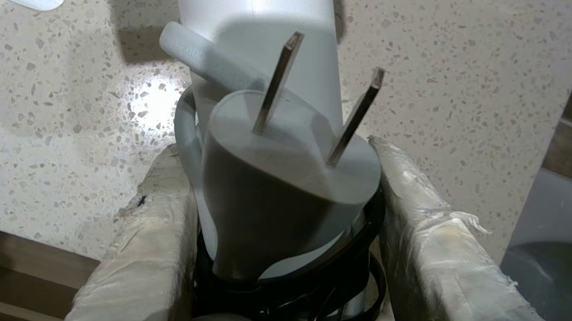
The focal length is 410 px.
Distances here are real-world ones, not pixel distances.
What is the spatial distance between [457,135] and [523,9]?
0.096m

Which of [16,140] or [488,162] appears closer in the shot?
[16,140]

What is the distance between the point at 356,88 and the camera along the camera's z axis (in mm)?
279

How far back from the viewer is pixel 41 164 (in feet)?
0.810

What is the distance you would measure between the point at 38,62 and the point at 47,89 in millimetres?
17

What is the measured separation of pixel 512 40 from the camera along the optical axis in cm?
29.8

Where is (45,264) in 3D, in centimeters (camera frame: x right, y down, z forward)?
(-48.4, 20.9, 78.5)

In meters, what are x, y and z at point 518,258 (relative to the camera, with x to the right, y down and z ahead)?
(0.529, 0.226, 0.984)

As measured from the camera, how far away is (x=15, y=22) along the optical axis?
24.0 centimetres

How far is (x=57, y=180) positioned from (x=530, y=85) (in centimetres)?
32.4

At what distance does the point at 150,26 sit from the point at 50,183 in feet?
0.385

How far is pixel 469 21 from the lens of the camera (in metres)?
0.292

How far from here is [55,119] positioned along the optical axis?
247 millimetres

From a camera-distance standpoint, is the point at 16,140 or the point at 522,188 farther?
the point at 522,188

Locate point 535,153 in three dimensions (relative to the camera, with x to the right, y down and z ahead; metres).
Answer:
(0.174, -0.004, 0.306)

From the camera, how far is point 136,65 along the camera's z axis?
0.835 feet

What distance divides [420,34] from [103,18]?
0.205m

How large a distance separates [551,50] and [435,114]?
9.4 centimetres

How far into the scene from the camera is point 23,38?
242mm

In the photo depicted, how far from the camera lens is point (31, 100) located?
24.4 cm

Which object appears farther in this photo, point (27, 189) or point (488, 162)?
point (488, 162)
